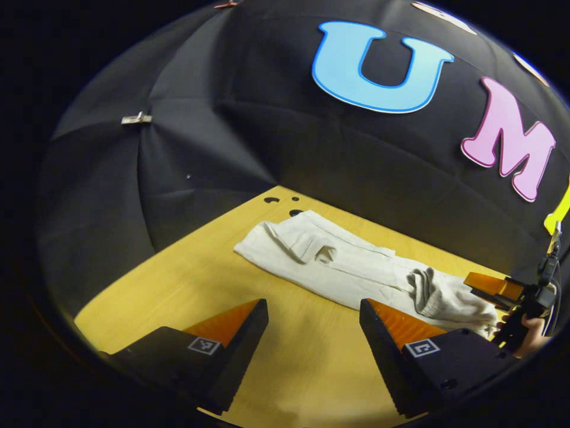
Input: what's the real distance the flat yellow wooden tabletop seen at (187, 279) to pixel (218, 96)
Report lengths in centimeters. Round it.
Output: 55 centimetres
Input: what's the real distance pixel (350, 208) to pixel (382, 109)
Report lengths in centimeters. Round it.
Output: 34 centimetres
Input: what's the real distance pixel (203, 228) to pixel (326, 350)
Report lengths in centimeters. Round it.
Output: 33 centimetres
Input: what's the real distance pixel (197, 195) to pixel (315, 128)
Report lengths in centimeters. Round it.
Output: 45 centimetres
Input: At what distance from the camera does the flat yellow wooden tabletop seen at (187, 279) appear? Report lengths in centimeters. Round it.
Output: 25 centimetres
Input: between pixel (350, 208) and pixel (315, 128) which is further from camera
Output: pixel (350, 208)
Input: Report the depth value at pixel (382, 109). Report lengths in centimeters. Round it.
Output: 32 centimetres
